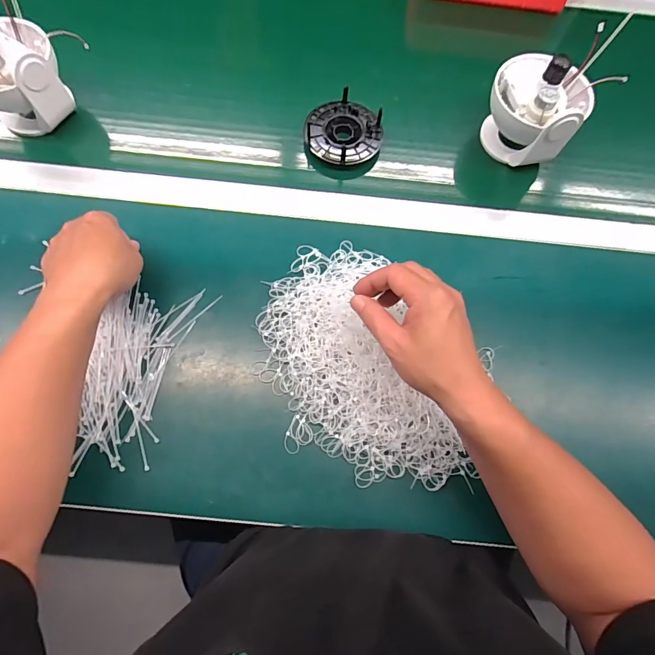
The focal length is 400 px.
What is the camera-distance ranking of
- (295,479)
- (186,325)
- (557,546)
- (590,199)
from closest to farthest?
1. (557,546)
2. (295,479)
3. (186,325)
4. (590,199)

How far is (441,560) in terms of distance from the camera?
32.9 centimetres

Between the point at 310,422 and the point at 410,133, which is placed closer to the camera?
the point at 310,422

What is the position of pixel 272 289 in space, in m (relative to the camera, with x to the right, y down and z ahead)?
(-0.063, -0.043, 0.452)

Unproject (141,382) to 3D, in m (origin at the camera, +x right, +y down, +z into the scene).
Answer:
(-0.196, 0.058, 0.418)

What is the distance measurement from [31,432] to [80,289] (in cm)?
12.0

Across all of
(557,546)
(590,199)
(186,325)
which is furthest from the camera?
(590,199)

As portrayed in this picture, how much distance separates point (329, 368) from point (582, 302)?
293mm

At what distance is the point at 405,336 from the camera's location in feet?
1.02

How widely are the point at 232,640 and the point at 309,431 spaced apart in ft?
0.64

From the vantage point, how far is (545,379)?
0.44m

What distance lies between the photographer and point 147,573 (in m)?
0.86

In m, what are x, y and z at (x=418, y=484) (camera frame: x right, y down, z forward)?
(0.092, 0.159, 0.400)

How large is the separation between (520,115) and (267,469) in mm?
484

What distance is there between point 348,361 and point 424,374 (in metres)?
0.12

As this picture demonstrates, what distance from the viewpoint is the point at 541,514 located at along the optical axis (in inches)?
11.73

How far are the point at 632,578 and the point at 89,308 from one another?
0.48 meters

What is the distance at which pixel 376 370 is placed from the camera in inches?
15.79

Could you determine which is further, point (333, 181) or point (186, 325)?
point (333, 181)

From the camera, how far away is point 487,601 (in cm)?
27.3

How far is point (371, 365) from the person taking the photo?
1.320ft

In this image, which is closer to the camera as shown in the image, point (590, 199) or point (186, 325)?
point (186, 325)

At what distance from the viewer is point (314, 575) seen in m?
0.28
